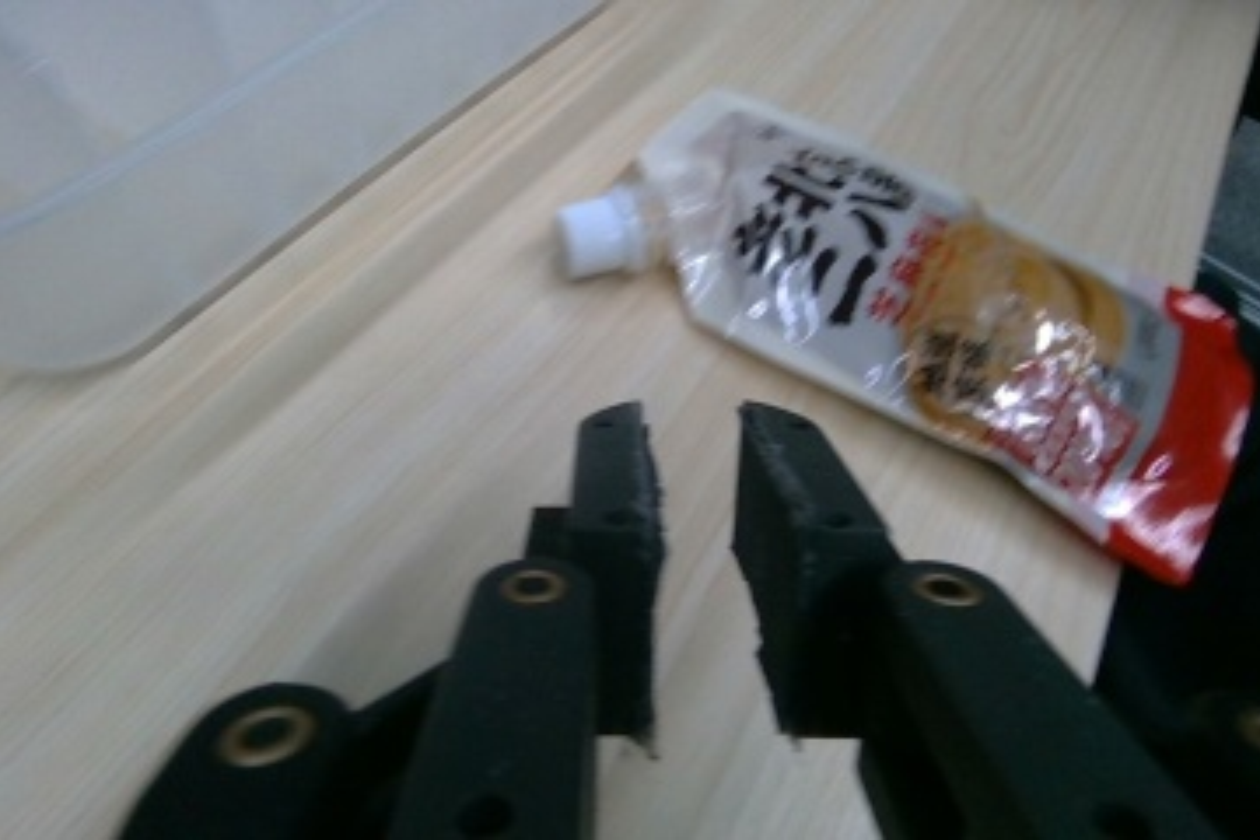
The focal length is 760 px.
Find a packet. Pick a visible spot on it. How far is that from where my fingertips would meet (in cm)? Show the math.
Where the fingertips would meet: at (691, 470), depth ≈ 11.4 cm
Packet: at (1044, 358), depth ≈ 17.8 cm
Ahead = object depth - fingertip depth = 17.8 - 11.4 = 6.4 cm
Right of the fingertips ≈ 8.9 cm
Down from the fingertips ≈ -2.2 cm
Distance = √(ahead² + right² + down²) = √(6.4² + 8.9² + (-2.2)²) = 11.2 cm
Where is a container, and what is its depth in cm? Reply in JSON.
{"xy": [29, 246], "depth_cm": 11.8}
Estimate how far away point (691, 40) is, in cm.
24.5
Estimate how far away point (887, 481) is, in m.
0.178
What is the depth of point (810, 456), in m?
0.093
